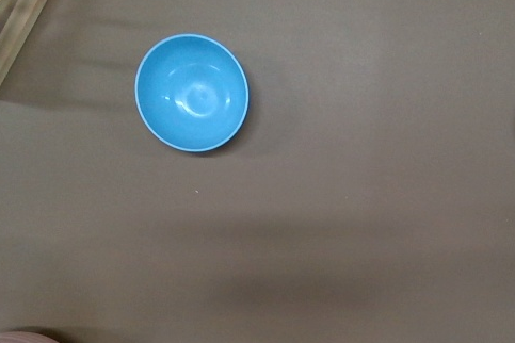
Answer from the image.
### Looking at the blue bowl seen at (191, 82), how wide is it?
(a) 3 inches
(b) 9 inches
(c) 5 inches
(c) 5 inches

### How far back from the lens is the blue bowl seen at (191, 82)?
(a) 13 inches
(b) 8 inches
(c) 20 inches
(c) 20 inches

